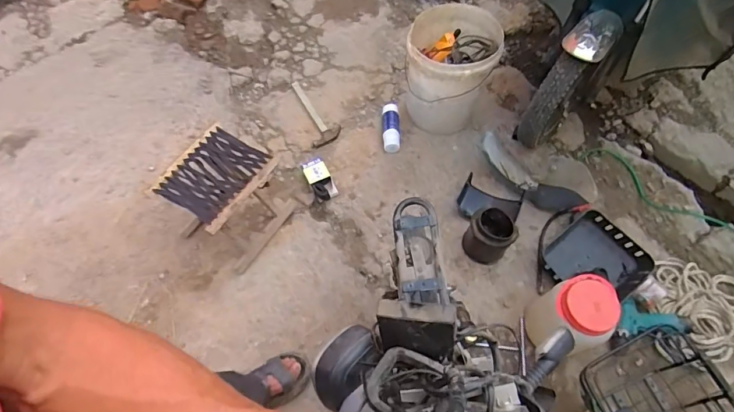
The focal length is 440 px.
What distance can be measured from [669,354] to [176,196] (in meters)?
1.424

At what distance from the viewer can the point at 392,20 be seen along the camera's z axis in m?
1.940

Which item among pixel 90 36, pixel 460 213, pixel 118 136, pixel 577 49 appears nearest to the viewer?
pixel 577 49

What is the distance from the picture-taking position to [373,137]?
161.1cm

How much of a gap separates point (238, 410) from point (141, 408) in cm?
6.6

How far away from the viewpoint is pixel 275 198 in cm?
147.1

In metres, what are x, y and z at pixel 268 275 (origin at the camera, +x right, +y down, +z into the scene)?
(-0.305, 0.217, 1.373)

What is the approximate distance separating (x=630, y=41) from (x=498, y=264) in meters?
0.788

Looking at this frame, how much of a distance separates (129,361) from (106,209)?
146.6cm

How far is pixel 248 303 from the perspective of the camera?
1.329 metres

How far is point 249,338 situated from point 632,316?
3.686ft

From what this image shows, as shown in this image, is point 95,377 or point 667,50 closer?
point 95,377

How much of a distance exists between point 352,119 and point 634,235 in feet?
3.476

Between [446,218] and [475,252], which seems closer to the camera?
[475,252]

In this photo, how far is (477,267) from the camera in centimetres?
140.5

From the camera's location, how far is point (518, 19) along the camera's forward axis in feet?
6.563

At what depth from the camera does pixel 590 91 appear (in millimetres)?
1463

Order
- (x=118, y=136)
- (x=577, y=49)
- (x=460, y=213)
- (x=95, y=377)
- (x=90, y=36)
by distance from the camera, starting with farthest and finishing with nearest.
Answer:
(x=90, y=36)
(x=118, y=136)
(x=460, y=213)
(x=577, y=49)
(x=95, y=377)

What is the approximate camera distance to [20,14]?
7.231 ft

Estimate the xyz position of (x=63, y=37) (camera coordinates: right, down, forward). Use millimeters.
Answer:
(-1408, -782, 2047)

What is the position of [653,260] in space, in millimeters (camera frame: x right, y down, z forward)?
(897, 172, 1383)

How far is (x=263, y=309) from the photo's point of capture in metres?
1.298

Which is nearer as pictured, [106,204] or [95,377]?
[95,377]
